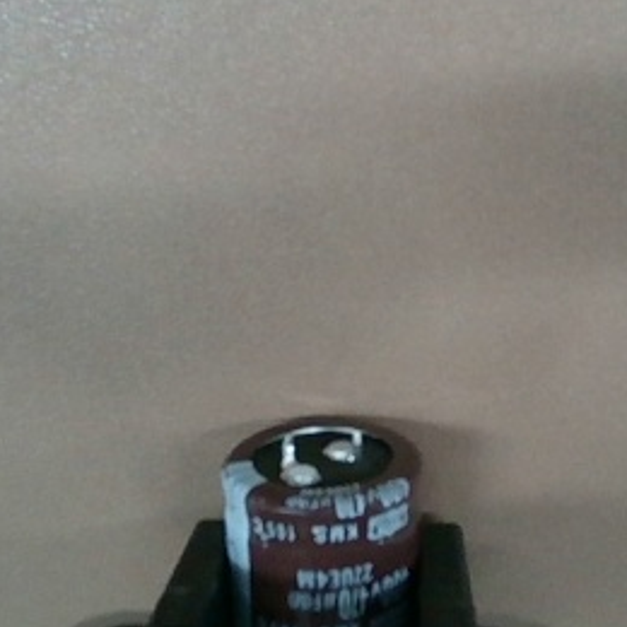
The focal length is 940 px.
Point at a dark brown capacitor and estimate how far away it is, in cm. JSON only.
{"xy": [321, 575], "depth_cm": 13.1}
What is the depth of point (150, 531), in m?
0.166
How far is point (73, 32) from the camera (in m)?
0.147
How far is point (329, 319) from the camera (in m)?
0.155
